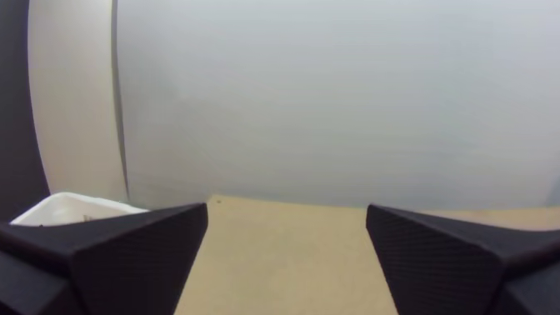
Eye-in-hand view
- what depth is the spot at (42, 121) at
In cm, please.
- approx. 85.9cm
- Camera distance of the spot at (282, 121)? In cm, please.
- approx. 66.8cm
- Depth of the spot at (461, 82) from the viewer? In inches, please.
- approx. 22.0in
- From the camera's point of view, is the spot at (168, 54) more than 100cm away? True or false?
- false
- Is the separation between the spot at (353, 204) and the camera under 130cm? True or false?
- true
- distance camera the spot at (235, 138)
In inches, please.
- approx. 27.7in
